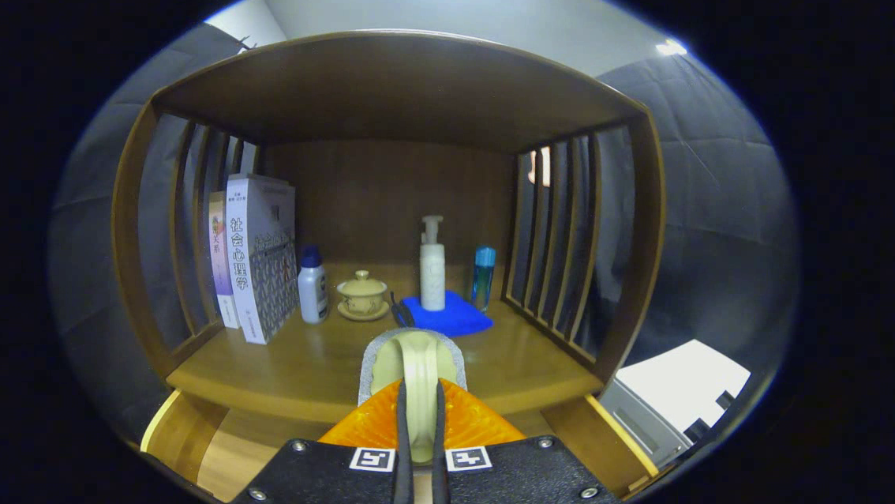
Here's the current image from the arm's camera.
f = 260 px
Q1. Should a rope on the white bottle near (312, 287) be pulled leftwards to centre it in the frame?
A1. No.

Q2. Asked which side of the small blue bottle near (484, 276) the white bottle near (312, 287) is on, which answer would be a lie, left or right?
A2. Right.

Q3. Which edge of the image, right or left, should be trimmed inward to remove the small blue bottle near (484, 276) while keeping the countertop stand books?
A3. Right.

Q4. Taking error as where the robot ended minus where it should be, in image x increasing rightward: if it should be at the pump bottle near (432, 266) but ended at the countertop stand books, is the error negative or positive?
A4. Negative.

